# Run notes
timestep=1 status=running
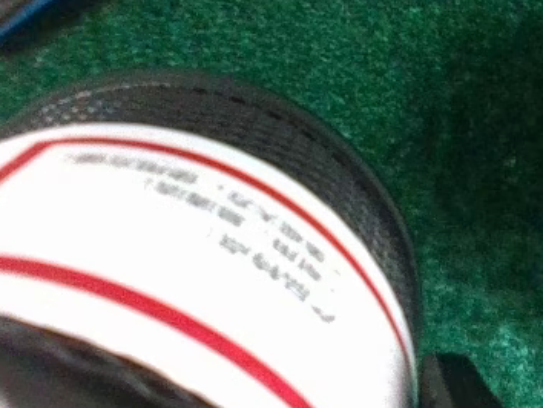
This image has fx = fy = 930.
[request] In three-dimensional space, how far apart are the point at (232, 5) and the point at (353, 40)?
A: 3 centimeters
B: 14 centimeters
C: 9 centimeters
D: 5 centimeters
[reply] A
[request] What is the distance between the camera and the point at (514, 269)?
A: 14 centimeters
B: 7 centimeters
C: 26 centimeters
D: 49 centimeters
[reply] C
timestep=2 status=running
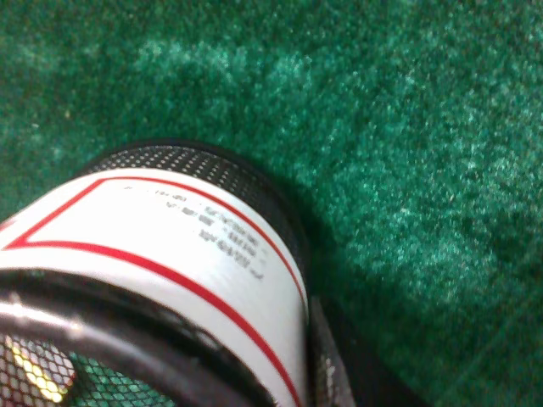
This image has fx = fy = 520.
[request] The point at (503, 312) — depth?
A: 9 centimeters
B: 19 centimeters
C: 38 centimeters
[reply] B
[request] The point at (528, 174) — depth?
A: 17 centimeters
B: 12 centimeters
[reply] A
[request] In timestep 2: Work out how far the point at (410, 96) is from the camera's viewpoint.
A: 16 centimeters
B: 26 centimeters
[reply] A
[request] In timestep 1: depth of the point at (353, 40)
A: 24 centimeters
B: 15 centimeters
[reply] A
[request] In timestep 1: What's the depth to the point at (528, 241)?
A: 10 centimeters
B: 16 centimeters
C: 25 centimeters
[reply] C
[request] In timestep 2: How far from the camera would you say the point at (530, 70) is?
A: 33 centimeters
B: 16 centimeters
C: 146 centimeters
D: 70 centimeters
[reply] B
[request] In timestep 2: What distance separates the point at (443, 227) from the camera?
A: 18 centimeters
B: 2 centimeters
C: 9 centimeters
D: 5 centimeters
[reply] A
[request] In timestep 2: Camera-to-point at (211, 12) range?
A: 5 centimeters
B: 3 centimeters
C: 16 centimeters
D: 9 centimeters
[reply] C
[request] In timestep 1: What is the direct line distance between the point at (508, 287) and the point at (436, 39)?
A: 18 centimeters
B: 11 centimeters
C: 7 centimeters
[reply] C
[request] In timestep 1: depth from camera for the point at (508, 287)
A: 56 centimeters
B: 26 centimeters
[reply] B
